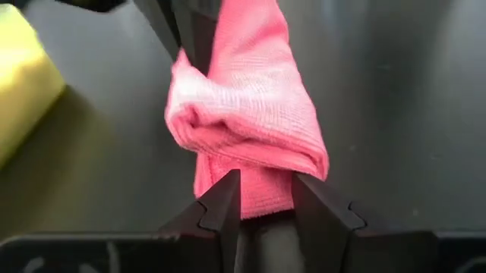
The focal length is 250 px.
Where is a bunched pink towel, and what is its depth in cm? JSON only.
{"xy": [258, 199], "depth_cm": 11.7}
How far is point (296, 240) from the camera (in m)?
0.11
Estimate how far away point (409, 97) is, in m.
0.16
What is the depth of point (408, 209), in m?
0.11
